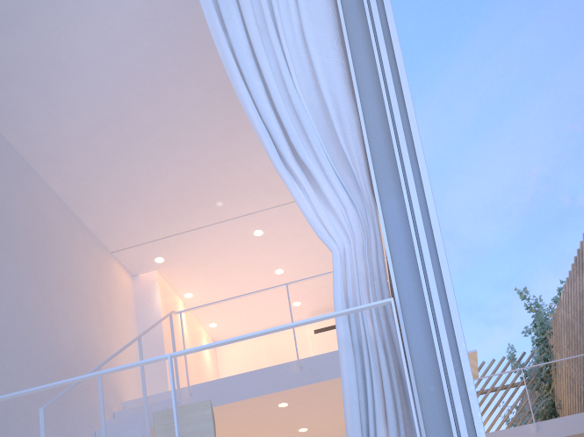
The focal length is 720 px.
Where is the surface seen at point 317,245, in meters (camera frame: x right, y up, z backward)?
(0.17, -0.17, -5.05)

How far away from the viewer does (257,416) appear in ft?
14.0

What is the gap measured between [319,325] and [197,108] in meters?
2.19

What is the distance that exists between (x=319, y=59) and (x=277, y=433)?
256 cm

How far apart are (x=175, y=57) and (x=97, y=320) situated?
1449 millimetres

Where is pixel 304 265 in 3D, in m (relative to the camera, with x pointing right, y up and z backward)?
(0.08, -0.31, -5.22)

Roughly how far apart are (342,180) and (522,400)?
7.36 m

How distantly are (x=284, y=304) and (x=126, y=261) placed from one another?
123 centimetres

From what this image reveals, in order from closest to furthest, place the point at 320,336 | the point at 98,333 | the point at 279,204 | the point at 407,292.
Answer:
the point at 407,292 < the point at 98,333 < the point at 279,204 < the point at 320,336

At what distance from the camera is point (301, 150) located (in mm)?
2523

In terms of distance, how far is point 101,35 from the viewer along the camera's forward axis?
367 cm

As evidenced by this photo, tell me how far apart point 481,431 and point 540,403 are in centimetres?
638

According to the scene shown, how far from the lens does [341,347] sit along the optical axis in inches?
83.2

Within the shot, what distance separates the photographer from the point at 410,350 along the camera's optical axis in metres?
2.02

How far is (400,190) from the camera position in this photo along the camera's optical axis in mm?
2319

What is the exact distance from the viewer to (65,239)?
14.0 feet

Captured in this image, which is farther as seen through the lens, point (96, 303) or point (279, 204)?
point (279, 204)

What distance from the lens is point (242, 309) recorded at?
5564 millimetres

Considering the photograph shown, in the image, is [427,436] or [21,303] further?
[21,303]

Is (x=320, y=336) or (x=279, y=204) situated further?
(x=320, y=336)

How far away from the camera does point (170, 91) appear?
3.95 m

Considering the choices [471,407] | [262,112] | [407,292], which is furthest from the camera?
[262,112]

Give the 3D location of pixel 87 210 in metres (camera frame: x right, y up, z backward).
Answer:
(-1.16, 0.02, -4.51)
